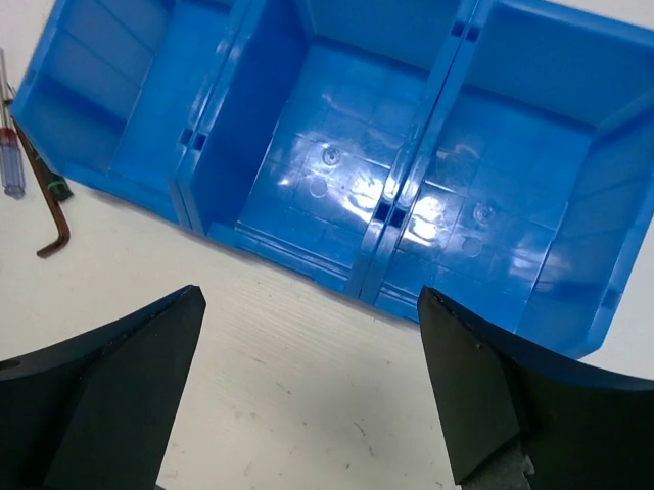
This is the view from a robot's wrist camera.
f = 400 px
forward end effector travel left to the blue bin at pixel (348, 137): 9.6 in.
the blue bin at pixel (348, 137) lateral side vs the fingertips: Right.
